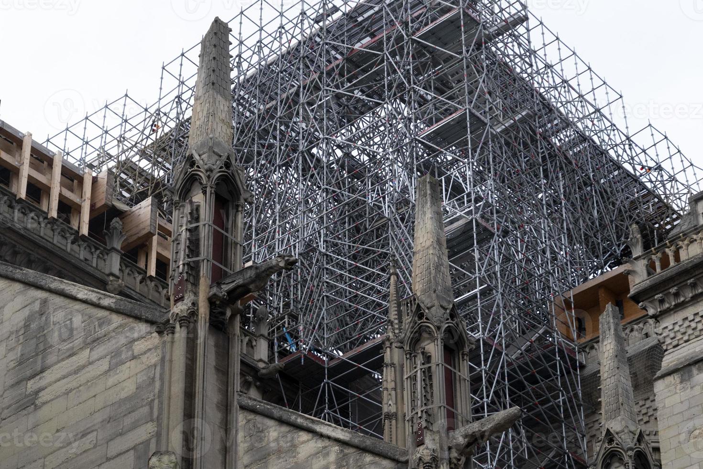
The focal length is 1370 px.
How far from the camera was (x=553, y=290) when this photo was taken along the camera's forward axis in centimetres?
3531

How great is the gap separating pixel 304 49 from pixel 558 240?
953 cm

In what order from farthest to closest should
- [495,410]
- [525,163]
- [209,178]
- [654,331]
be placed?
[525,163]
[495,410]
[654,331]
[209,178]

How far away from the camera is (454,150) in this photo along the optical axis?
118 ft

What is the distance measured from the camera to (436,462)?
1443 centimetres

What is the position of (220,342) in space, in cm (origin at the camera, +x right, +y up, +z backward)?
(-129, -107, -1356)

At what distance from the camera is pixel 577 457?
31.9m

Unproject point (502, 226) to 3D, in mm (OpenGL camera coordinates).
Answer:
(3735, 207, -33938)

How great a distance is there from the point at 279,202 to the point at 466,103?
20.0 ft

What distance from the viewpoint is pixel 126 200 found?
39.8 metres

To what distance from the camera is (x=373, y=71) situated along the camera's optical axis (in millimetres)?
38531

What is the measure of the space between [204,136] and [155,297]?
14.3 metres

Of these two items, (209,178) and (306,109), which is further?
(306,109)

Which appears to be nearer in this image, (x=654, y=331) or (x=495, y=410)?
(x=654, y=331)

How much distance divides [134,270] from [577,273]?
44.3 feet

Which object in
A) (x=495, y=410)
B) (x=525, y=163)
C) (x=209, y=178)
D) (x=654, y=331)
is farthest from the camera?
(x=525, y=163)

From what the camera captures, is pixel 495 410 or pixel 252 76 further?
pixel 252 76

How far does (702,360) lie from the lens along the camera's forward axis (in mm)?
23344

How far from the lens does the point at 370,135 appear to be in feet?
128

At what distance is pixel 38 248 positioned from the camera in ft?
86.7

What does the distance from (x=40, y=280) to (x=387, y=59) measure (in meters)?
23.8

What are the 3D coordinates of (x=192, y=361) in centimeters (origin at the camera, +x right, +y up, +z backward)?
(-152, -122, -1319)

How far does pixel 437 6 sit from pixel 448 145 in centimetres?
474
